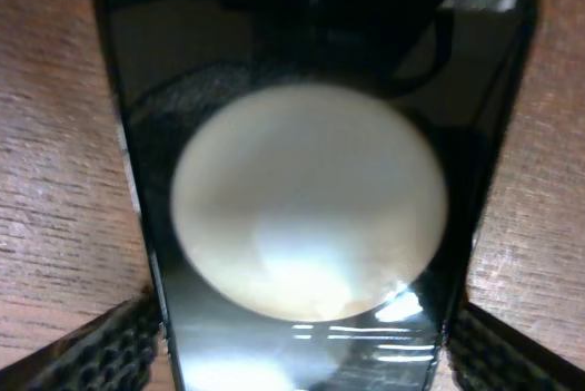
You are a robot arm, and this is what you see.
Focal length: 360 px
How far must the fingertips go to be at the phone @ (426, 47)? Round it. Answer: About 3 in.
